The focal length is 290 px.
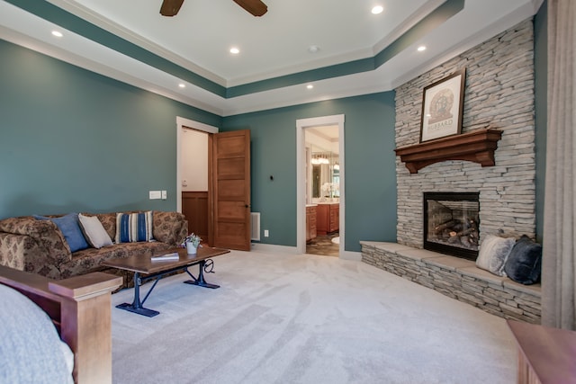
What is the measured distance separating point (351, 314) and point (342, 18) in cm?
313

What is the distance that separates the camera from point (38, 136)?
3.19 m

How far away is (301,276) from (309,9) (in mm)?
3135

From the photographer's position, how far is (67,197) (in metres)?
3.46

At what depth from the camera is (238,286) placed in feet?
11.1

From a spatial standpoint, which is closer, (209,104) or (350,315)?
(350,315)

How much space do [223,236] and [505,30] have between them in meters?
4.98

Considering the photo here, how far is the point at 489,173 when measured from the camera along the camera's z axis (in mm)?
3039

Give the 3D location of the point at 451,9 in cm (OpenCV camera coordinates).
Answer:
(158, -176, 279)

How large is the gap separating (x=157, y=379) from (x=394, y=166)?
3.92 meters

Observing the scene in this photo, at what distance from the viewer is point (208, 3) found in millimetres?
2971

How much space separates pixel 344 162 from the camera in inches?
188

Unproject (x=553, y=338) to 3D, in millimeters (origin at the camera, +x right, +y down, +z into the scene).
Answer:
(1094, 606, 1196)

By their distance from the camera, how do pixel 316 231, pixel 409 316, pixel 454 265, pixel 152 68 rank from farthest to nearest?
pixel 316 231
pixel 152 68
pixel 454 265
pixel 409 316

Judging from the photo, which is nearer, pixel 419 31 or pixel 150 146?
pixel 419 31

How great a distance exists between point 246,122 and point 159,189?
2136mm

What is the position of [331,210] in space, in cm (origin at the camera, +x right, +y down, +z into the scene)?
(119, 51, 789)

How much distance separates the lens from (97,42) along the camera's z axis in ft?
10.5

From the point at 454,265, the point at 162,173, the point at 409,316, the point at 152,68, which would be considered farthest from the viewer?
the point at 162,173

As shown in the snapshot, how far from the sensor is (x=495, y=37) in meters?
2.97

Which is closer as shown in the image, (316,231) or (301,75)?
(301,75)

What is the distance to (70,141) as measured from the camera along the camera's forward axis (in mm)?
3488

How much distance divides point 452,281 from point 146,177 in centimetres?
426
